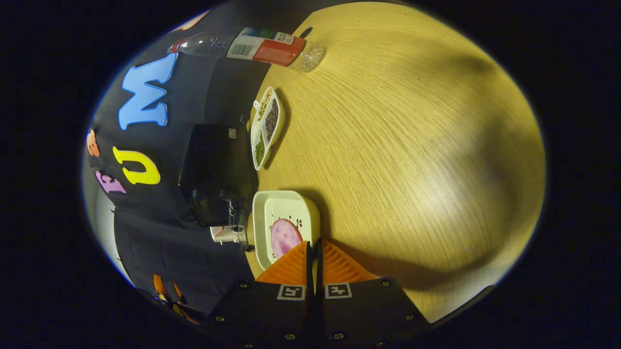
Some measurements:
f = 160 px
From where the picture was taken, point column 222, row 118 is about 42.5 cm away.
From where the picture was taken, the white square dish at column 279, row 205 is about 21.2 cm away.
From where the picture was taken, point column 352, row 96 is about 11.4 cm away.
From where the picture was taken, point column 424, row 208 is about 7.1 cm away.
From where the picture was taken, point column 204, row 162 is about 28.9 cm away.
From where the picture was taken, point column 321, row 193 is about 15.4 cm away.
